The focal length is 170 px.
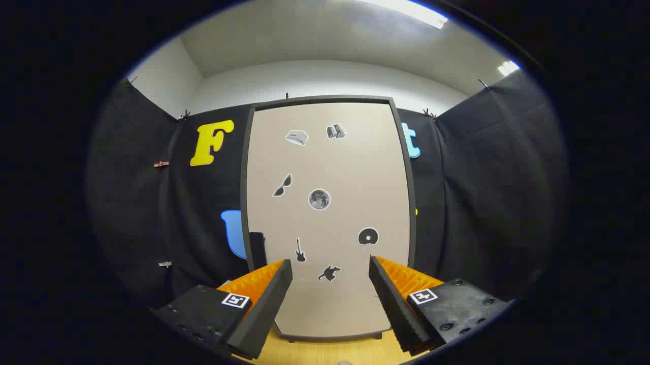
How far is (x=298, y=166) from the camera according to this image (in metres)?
0.339

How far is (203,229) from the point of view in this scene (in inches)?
27.70

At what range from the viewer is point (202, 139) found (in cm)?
75.6

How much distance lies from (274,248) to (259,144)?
10.33 inches

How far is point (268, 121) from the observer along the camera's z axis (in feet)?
1.141

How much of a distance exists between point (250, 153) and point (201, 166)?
2.254ft

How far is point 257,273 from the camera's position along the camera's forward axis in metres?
0.117

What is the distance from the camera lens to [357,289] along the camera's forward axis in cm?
30.7

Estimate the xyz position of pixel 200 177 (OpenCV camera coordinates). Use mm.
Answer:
(-722, -78, 737)

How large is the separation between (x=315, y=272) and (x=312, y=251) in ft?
0.190

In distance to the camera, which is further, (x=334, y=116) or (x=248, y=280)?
(x=334, y=116)

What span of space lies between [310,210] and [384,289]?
0.244 meters

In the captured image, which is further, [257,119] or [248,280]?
[257,119]

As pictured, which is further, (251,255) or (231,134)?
(231,134)

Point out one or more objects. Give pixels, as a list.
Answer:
- bright strip light [406, 10]
- pale ceiling [315, 36]
- light wooden counter [330, 352]

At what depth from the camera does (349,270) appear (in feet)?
1.026

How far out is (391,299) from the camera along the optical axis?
0.271ft

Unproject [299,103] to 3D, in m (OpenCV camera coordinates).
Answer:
(-0.070, -0.243, 0.355)
